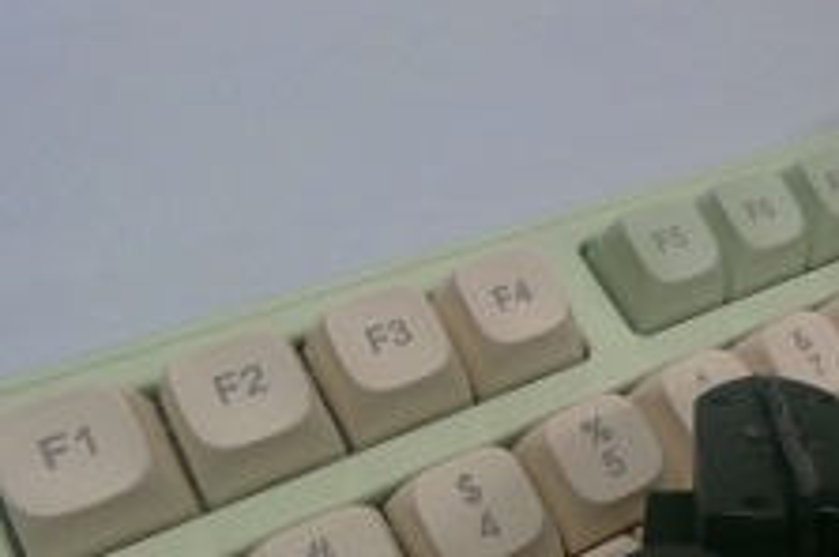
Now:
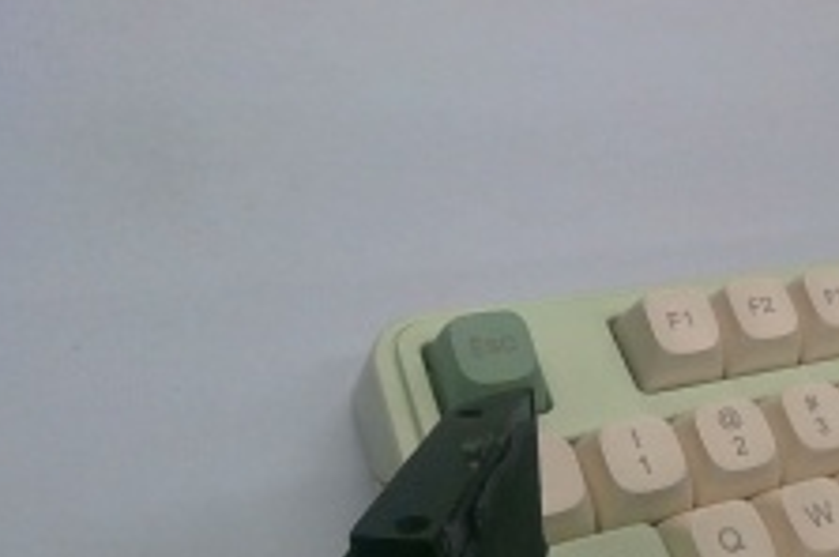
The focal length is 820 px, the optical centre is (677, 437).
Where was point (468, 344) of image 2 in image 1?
out of view
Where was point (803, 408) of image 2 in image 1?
out of view
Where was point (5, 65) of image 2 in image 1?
out of view
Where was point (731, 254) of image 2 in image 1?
[354, 222]
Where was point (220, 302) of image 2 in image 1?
out of view
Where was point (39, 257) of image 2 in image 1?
out of view
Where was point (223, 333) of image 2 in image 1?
out of view
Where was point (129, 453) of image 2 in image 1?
out of view
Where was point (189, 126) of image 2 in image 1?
out of view
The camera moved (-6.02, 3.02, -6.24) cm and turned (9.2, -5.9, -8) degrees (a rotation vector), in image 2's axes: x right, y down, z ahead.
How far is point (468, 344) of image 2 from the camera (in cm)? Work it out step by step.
Same point in image 1: out of view, so can't triangulate
Estimated depth: about 14.3 cm
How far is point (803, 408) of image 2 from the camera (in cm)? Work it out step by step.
Same point in image 1: out of view, so can't triangulate
Estimated depth: about 15.7 cm
